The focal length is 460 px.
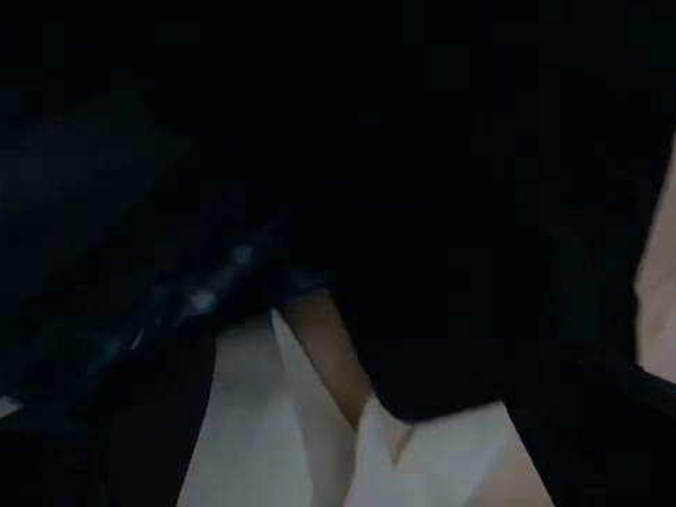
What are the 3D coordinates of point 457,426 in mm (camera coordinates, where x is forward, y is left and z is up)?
(191, -49, -72)

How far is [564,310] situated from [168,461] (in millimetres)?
180

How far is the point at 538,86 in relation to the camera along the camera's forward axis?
0.204 m

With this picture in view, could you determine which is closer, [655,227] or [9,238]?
[9,238]

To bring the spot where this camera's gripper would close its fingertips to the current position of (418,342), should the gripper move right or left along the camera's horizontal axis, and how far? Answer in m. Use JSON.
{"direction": "right", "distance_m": 0.028}

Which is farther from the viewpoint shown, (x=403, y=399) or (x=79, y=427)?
(x=403, y=399)

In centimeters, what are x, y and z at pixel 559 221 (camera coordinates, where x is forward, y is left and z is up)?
(20.5, -9.7, 1.4)

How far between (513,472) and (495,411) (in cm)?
2.9

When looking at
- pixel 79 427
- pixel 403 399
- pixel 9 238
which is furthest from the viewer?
pixel 403 399

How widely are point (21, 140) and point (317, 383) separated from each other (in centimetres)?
13.7

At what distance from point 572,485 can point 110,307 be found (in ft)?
0.471

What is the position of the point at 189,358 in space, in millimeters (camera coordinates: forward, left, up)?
(89, 30, -21)

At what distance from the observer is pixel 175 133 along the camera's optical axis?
0.539 feet

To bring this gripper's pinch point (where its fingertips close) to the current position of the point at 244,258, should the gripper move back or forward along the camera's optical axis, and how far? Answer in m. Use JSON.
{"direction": "forward", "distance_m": 0.059}

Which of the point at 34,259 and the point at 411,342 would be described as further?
the point at 411,342

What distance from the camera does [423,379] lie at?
18.7cm

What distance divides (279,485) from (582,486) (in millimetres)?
127

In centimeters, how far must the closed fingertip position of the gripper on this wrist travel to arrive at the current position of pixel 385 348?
7.7

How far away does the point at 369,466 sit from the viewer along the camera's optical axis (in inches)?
7.16

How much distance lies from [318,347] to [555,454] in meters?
0.105

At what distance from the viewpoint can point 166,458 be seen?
8.1 cm

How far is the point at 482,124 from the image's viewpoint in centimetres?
19.6

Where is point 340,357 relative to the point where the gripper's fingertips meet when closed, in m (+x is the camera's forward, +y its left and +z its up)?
(0.071, 0.004, -0.021)

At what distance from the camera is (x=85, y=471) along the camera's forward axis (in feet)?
0.184

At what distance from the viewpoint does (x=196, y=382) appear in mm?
93

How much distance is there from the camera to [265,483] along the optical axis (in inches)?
6.84

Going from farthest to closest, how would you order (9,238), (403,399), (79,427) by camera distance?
(403,399) → (9,238) → (79,427)
